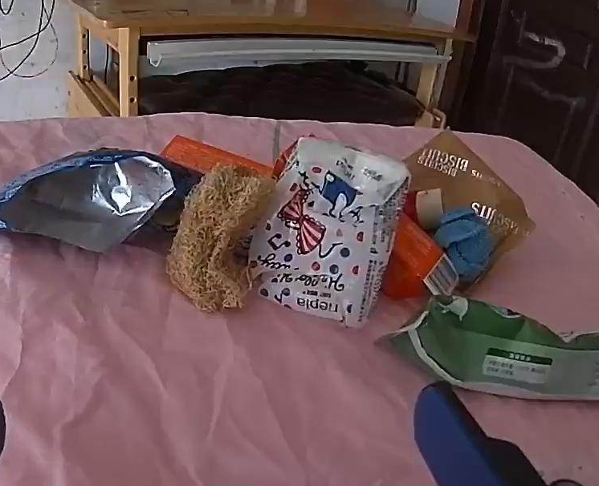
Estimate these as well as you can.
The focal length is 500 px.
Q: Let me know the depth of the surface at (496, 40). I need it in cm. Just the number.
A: 184.5
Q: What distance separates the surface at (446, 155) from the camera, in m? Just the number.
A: 0.282
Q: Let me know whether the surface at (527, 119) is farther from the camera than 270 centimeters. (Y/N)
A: N
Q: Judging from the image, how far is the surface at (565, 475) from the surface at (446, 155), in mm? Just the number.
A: 185
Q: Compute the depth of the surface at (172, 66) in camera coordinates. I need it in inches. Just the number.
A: 54.0
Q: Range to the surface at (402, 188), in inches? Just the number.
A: 8.2
